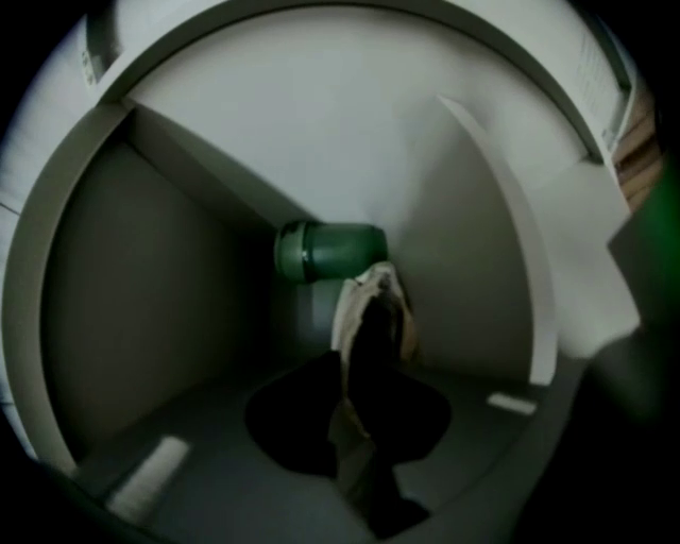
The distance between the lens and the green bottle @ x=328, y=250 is 7.5in.
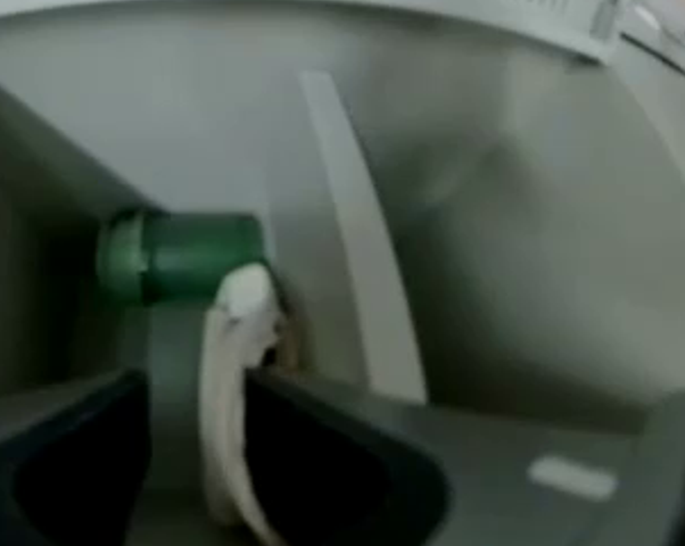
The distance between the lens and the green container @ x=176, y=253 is 10.3in.
